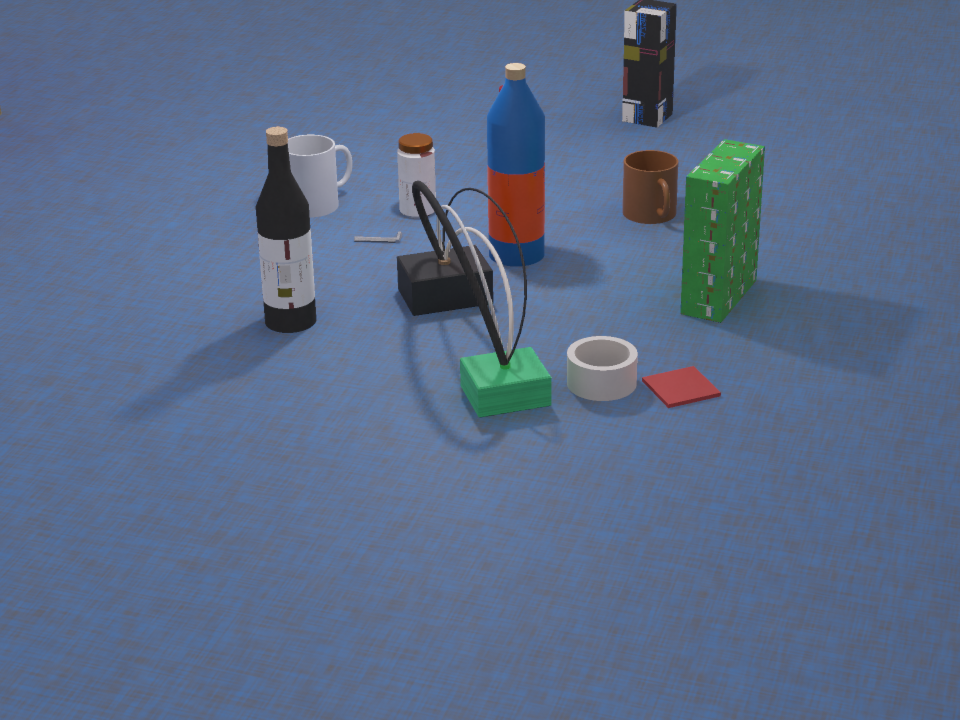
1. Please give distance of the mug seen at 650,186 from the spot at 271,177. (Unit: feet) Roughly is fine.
2 ft
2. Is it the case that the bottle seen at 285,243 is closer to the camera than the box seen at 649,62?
yep
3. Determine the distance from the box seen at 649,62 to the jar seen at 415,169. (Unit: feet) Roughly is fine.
2 ft
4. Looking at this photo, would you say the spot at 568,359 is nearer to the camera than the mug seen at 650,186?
yep
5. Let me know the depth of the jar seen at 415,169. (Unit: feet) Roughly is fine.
10 ft
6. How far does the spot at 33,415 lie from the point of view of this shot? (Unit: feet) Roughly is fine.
8 ft
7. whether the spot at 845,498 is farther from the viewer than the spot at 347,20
nope
